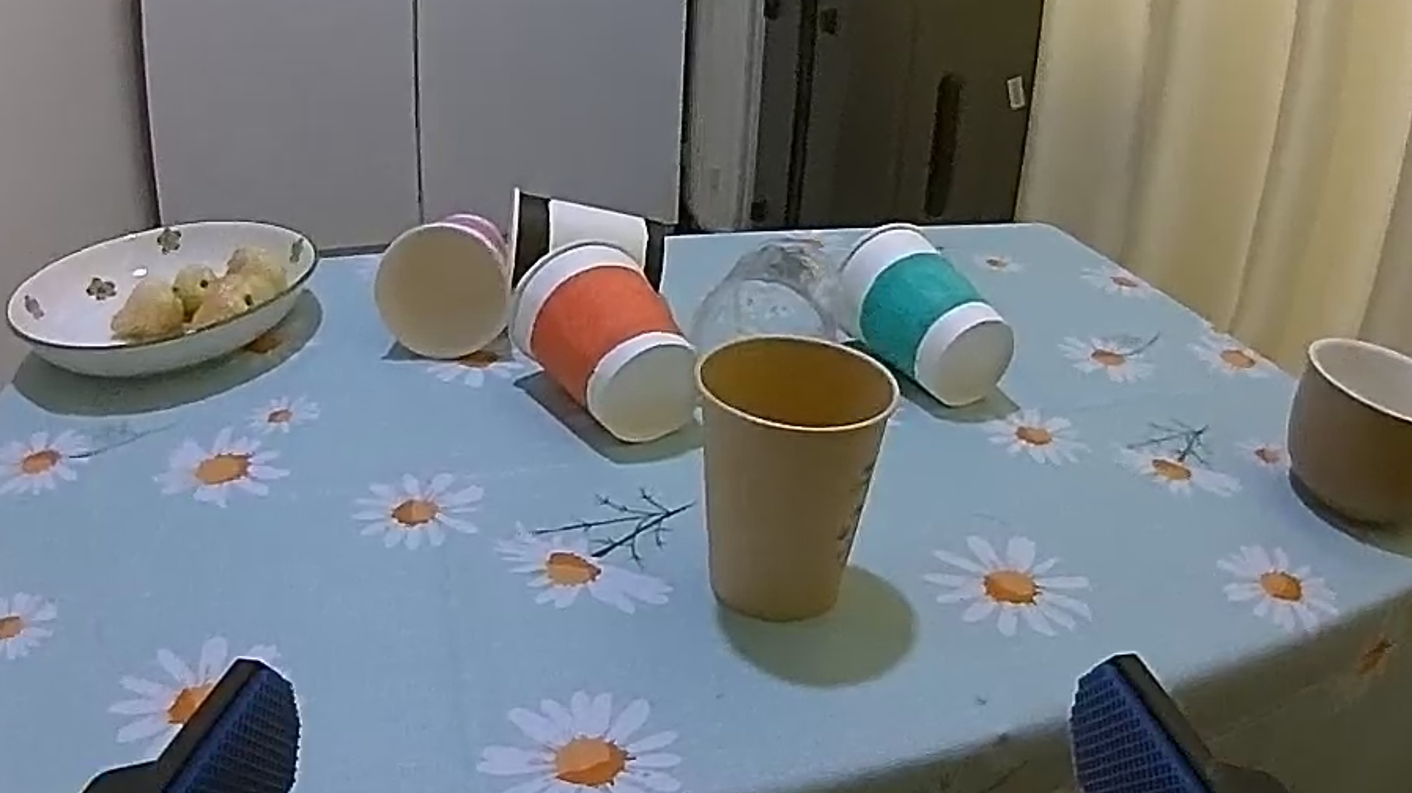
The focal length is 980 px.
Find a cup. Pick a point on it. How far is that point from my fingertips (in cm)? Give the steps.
Where the fingertips would meet: at (690, 653), depth ≈ 13.1 cm
Cup: at (768, 551), depth ≈ 33.6 cm
Forward = object depth - fingertip depth = 33.6 - 13.1 = 20.5 cm
Right of the fingertips ≈ 2.7 cm
Down from the fingertips ≈ 1.8 cm
Straight-line distance = sqrt(forward^2 + right^2 + down^2) = sqrt(20.5^2 + 2.7^2 + 1.8^2) = 20.8 cm
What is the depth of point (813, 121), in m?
1.462
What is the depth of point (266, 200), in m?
1.671
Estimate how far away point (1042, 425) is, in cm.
49.7
